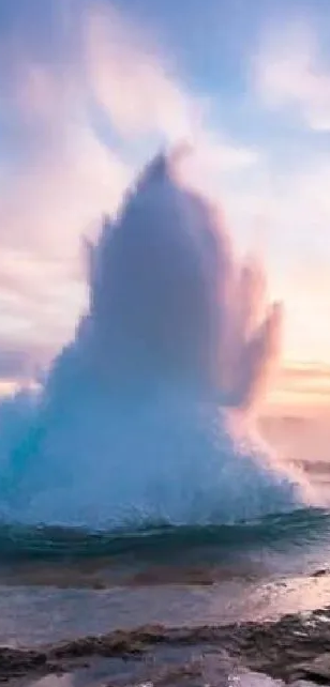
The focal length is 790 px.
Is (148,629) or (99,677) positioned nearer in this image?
(99,677)

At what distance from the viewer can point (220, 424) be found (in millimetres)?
17378

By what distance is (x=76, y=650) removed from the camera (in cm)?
777

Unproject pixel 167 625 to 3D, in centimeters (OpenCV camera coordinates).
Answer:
(3, 316, 878)

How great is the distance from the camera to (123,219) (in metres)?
18.3

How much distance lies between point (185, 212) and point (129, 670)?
1250 centimetres

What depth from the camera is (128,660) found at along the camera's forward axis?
7.51 m

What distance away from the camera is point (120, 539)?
13.7 meters

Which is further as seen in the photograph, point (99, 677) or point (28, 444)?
point (28, 444)

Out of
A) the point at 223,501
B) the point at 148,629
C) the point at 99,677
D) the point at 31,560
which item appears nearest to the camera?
the point at 99,677

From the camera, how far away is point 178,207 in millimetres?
18151

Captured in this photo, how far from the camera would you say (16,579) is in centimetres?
1098

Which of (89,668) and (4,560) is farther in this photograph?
(4,560)

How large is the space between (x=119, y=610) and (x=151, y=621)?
608 millimetres

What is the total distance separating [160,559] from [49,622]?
3768 mm

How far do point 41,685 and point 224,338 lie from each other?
12.0 metres

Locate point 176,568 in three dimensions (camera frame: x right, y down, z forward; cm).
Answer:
(17, 338, 1176)

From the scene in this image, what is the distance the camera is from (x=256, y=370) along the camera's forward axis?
18.4 meters

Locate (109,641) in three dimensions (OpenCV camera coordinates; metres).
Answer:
(-0.57, 3.08, 8.08)

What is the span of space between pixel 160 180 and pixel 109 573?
9909mm

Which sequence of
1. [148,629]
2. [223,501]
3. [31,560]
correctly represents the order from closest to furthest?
1. [148,629]
2. [31,560]
3. [223,501]

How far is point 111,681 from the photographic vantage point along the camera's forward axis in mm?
6962

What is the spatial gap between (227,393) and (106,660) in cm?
1103
